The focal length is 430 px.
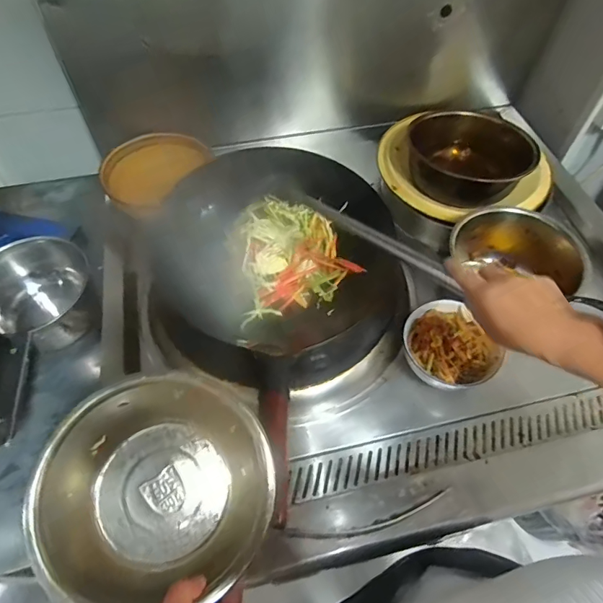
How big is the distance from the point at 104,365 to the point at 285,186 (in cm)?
40.1

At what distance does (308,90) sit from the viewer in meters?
1.044

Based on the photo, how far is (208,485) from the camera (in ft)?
1.474

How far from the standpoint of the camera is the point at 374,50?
0.965m

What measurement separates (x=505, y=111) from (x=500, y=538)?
1.081 metres

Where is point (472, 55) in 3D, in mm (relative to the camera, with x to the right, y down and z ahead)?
(408, -585, 1030)

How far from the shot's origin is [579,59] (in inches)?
31.60

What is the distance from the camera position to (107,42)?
970mm

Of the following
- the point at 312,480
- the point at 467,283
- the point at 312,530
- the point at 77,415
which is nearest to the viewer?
the point at 77,415

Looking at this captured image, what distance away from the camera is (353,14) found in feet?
3.034

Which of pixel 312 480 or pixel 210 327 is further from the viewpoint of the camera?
pixel 210 327

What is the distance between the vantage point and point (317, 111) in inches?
41.97

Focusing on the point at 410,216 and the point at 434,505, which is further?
the point at 410,216

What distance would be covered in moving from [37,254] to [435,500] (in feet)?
2.033

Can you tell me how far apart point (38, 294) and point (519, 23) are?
1056 millimetres

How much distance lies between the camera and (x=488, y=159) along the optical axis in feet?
2.677

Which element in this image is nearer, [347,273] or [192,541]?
[192,541]

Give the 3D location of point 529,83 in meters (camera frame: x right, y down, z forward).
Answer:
(0.489, -0.469, 0.931)

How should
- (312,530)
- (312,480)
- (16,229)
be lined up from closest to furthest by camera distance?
(312,530) < (312,480) < (16,229)

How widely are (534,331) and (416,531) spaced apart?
0.933 feet

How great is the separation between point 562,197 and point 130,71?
3.225ft

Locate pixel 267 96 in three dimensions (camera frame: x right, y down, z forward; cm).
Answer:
(-8.3, -50.5, 106.5)

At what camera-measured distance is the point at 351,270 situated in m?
0.686
